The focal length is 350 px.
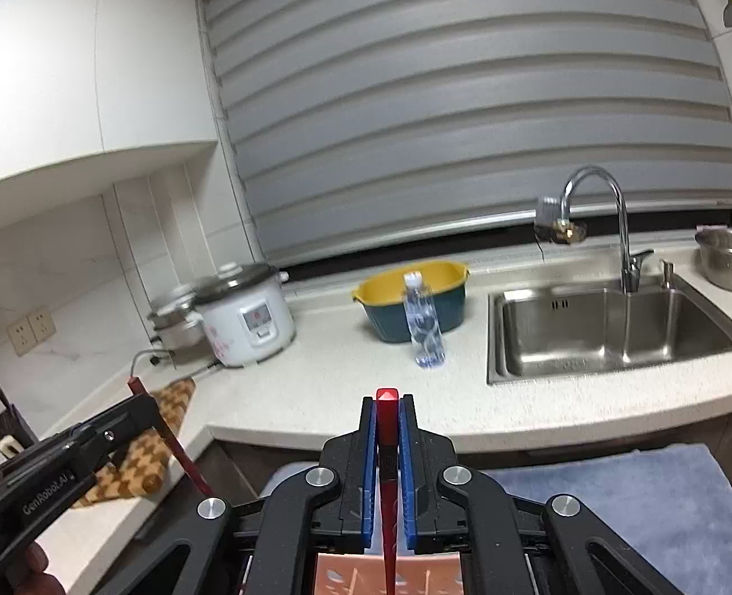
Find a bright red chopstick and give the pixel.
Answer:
(388, 535)

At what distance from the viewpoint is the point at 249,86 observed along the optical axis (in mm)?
991

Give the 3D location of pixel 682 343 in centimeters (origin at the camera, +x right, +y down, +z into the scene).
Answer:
(80.2, 10.0, 61.4)

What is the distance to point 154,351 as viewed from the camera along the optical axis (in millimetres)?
1108

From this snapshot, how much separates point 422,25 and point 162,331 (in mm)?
1186

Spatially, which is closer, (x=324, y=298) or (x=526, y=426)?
(x=526, y=426)

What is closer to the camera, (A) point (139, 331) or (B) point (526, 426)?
(B) point (526, 426)

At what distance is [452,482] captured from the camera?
69 mm

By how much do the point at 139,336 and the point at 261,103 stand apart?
917 millimetres

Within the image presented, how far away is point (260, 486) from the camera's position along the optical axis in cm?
71.8

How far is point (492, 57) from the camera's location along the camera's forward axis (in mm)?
754

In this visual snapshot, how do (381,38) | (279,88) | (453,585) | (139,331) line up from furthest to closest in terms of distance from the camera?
(139,331) → (279,88) → (381,38) → (453,585)

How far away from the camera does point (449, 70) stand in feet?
2.644

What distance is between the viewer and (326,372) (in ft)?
2.450

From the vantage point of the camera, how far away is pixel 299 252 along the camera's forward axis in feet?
3.808

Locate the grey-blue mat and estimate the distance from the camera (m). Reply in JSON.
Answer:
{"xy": [641, 502], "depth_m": 0.269}

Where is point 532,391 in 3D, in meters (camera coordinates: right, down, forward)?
(0.262, 0.146, 0.493)

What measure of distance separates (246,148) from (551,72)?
0.981 metres

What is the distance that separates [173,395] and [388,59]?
1.083 metres
